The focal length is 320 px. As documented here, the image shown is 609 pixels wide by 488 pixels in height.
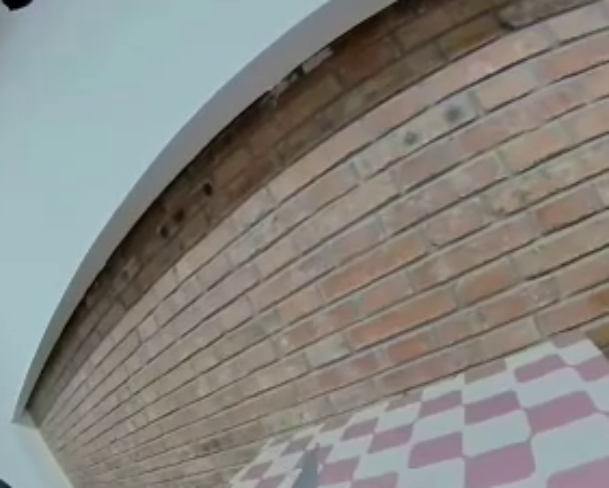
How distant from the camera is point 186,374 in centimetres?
92.0

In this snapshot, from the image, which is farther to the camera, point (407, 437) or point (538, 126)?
point (538, 126)

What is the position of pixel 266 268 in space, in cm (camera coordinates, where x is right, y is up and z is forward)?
(-8.4, -5.3, 74.3)

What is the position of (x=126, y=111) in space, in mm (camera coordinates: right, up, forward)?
(-411, 312, 754)

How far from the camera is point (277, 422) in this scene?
0.77 metres

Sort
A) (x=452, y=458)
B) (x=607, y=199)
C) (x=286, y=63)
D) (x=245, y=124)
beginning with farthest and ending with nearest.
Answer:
(x=245, y=124) → (x=286, y=63) → (x=607, y=199) → (x=452, y=458)

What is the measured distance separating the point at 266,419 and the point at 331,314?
1.208ft

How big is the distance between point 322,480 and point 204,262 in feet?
1.91

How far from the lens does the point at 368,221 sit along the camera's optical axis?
0.62m

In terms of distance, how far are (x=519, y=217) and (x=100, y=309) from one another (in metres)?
1.28

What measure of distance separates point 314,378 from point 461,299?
14.91 inches

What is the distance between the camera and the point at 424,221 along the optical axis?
570mm

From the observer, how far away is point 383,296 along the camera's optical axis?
61.3 centimetres

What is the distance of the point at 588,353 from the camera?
345 millimetres

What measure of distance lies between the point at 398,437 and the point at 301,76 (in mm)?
709

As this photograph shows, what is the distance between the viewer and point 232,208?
0.78m

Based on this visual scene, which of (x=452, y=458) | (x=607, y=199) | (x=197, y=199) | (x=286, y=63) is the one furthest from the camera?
(x=197, y=199)

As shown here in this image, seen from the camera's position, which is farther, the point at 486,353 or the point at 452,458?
the point at 486,353

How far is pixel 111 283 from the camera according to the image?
1.06 m

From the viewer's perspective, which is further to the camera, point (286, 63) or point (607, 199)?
point (286, 63)

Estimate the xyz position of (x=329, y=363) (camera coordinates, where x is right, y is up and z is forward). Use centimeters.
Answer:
(4.7, -25.8, 68.0)

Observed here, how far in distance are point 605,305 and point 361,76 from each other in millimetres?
618

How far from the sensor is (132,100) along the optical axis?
741 millimetres
